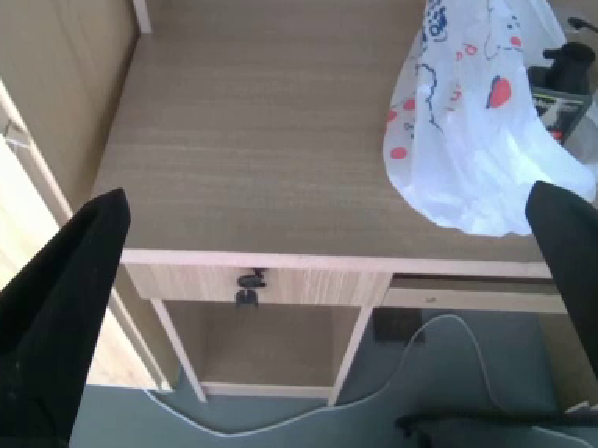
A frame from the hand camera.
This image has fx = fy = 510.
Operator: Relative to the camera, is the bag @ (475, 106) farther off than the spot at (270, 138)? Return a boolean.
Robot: False
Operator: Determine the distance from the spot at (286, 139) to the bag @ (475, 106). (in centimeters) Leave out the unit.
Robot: 20.3
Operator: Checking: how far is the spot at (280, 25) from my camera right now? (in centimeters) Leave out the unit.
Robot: 68.9
